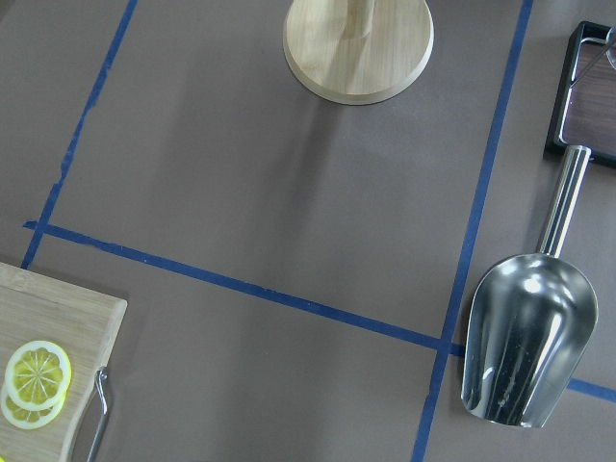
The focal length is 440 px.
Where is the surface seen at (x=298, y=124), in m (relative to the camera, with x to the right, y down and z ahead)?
(-0.010, -0.104, 0.441)

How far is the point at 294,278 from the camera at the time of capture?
41.3 centimetres

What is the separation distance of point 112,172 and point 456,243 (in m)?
0.341

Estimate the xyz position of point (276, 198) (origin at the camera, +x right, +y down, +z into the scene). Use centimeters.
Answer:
(-3.1, -3.0, 42.8)

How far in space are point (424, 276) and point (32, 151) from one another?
0.409m

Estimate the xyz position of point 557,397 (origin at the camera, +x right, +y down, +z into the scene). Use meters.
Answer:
(0.202, 0.137, 0.361)

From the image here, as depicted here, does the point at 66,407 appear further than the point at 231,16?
No

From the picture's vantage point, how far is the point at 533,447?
37.6 centimetres

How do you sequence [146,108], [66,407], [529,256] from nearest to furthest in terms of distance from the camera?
[529,256], [66,407], [146,108]

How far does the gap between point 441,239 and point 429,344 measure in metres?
0.096

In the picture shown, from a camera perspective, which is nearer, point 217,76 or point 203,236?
point 203,236

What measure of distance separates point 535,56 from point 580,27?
4.6cm

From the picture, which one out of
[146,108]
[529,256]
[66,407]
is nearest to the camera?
[529,256]

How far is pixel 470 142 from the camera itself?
0.428 m

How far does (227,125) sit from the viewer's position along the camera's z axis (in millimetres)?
445

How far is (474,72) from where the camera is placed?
441 mm

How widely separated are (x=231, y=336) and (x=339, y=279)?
0.111 metres

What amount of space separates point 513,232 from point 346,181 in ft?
0.529

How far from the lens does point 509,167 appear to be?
1.381 feet

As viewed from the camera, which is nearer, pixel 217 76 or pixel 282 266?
pixel 282 266

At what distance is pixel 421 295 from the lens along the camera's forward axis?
40.4 cm

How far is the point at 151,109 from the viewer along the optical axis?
0.453 meters

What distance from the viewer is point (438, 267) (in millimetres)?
408
